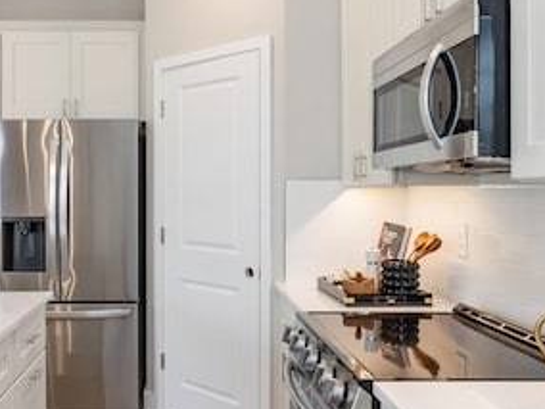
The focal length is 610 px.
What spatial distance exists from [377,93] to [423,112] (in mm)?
724

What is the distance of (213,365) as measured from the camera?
3.32 m

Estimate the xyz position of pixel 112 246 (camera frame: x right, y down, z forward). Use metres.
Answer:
(-0.98, 0.26, 3.58)

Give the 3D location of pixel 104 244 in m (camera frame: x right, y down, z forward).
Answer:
(-1.02, 0.24, 3.58)

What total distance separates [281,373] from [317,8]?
1804mm

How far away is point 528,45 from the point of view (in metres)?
1.42

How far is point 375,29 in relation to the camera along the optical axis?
2.51m

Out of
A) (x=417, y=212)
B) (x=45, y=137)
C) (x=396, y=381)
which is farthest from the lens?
(x=45, y=137)

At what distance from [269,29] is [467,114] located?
5.82ft

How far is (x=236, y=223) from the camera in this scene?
10.5 ft

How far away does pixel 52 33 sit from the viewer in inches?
154

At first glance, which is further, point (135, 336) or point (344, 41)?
point (135, 336)

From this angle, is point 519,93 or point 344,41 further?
point 344,41

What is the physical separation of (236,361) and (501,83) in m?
2.15

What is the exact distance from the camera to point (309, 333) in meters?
2.04

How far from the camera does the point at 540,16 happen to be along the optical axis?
138 cm

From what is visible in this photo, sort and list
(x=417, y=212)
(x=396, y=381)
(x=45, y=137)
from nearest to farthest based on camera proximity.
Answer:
(x=396, y=381) < (x=417, y=212) < (x=45, y=137)

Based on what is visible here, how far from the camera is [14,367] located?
2027 millimetres

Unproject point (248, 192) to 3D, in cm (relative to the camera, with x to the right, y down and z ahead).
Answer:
(-14, -6, 317)

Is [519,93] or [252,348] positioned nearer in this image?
[519,93]

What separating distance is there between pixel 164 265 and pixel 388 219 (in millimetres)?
1321

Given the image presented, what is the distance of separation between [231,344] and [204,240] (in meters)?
0.58

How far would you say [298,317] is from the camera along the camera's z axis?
2.30m
